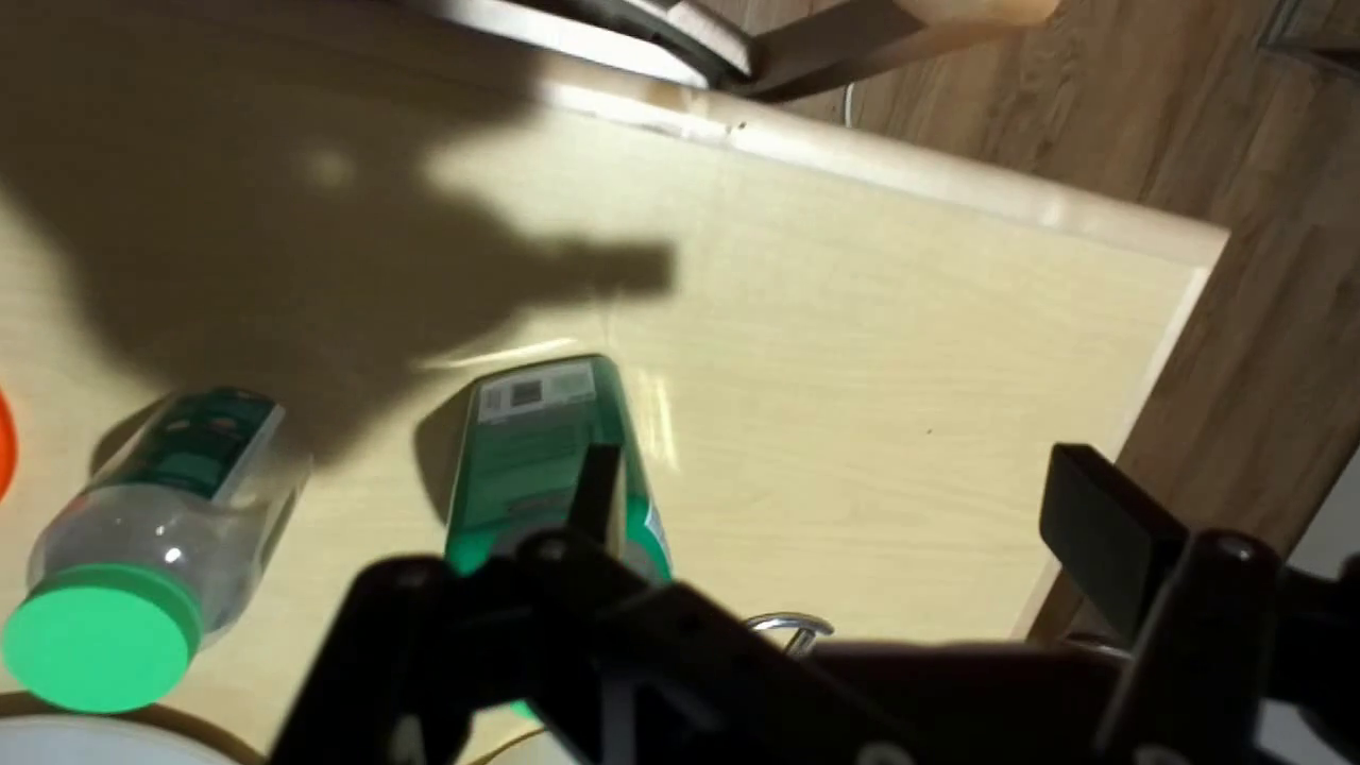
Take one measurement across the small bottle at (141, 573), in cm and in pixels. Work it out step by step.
Actual span ≈ 15.6 cm
Edges: (36, 693), (284, 411)
Span in the image = √((284 - 36)² + (693 - 411)²) = 376 px
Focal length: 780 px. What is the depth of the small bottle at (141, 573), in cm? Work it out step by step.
Distance from the camera = focal length · actual span / span in the image = 780 · 15.6 / 376 = 32.4 cm
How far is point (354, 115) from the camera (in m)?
0.374
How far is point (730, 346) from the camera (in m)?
0.460
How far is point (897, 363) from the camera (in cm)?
48.6
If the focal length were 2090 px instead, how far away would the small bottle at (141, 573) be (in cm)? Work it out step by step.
Distance from the camera = focal length · actual span / span in the image = 2090 · 15.6 / 376 = 86.7 cm
